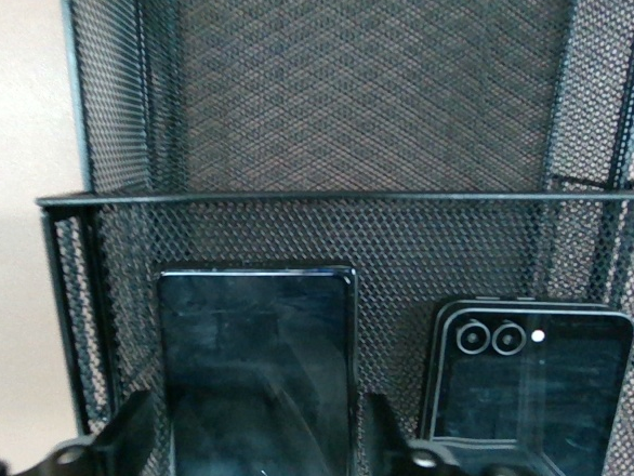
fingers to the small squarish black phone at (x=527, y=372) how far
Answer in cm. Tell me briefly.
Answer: About 10.1 centimetres.
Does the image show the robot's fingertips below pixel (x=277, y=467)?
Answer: No.
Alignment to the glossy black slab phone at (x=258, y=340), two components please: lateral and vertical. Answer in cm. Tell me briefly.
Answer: Go 0.1 centimetres left and 3.0 centimetres up.
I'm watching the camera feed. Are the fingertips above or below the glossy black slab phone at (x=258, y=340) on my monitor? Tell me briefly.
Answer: In the image, the fingertips are below the glossy black slab phone at (x=258, y=340).
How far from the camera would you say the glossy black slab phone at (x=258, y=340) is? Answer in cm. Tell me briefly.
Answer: About 15.2 centimetres.
